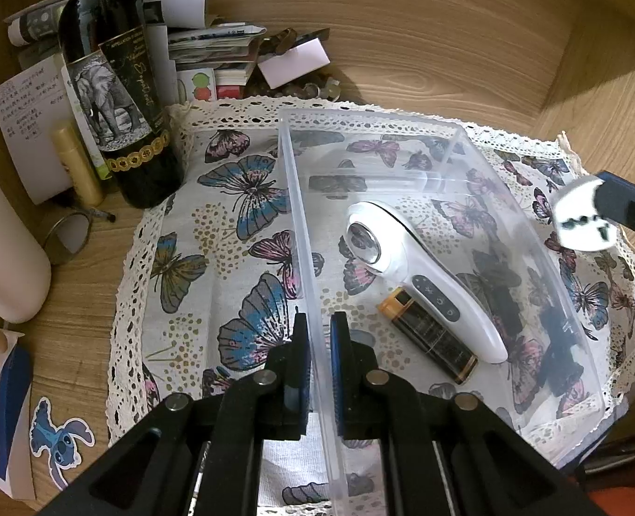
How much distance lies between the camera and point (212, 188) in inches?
9.50

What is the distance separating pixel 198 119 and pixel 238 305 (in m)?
0.193

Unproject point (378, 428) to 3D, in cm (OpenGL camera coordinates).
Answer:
(1.6, -4.6, -6.6)

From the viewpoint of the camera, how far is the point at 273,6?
0.242 m

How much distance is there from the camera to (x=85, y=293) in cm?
18.4

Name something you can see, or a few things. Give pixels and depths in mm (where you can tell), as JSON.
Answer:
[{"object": "wooden tabletop", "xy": [88, 284], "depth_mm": 189}, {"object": "clear plastic bin", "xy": [296, 209]}, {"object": "butterfly-print lace-edged cloth", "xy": [228, 237]}, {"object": "elephant label", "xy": [121, 102], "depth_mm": 150}, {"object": "black-and-gold cylindrical battery", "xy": [431, 338], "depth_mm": 169}]

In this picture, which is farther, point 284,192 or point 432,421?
point 284,192

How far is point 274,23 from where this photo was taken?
10.28 inches

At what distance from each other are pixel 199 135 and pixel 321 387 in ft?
0.879

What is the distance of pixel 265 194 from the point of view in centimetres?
24.2

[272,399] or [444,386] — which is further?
[444,386]

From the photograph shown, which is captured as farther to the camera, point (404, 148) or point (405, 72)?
point (405, 72)

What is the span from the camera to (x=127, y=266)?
0.199 metres

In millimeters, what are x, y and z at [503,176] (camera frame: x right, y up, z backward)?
(243, 105, -307)

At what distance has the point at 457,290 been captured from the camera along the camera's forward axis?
16.1 cm

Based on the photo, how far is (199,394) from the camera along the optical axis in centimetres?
14.8

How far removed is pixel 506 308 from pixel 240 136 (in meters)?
0.291

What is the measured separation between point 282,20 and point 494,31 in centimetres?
31.2
